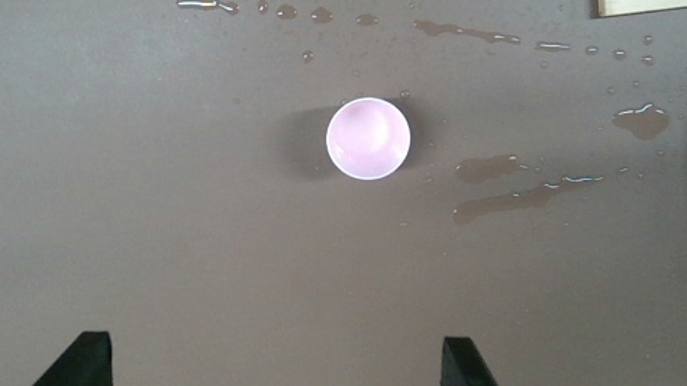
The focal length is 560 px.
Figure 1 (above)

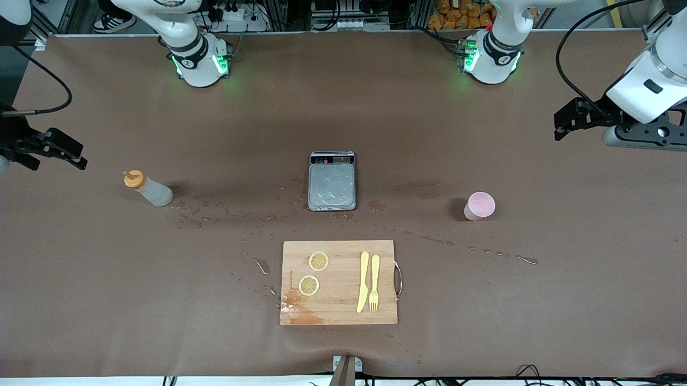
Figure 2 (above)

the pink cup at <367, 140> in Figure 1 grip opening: 8 centimetres.
